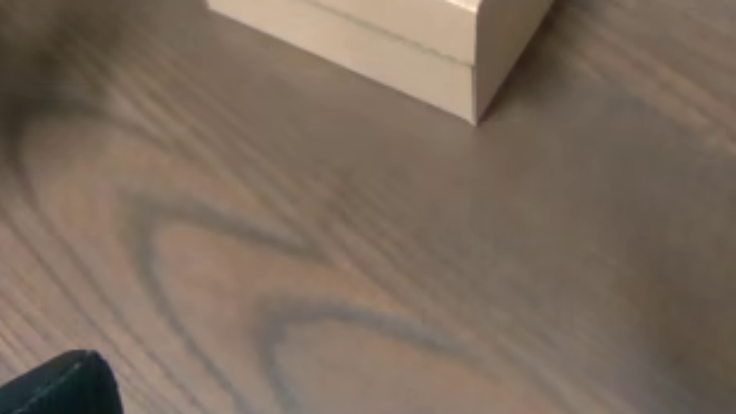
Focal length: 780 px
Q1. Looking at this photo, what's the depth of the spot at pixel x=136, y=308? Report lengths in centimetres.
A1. 41.2 centimetres

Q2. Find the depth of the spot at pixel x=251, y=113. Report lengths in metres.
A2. 0.458 metres

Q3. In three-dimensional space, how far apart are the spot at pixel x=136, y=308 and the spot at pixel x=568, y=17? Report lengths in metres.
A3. 0.294 metres

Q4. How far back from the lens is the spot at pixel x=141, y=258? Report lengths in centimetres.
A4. 42.4 centimetres

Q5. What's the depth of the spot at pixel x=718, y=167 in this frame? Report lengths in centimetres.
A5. 40.4 centimetres

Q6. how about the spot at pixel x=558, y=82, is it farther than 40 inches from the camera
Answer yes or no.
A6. No

